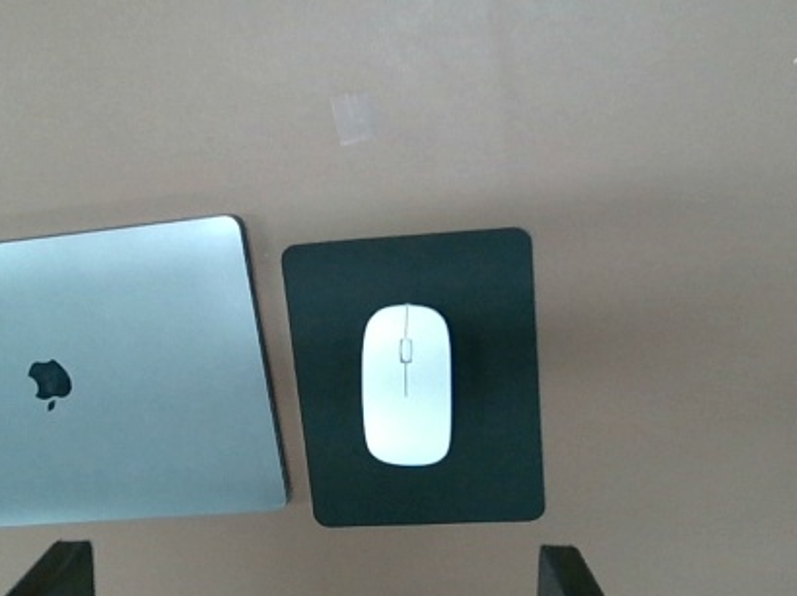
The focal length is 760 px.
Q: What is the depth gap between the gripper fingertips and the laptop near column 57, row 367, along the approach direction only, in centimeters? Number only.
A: 35.6
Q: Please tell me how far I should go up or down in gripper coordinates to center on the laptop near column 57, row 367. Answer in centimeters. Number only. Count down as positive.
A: 3.1
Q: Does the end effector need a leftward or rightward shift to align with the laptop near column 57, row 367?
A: left
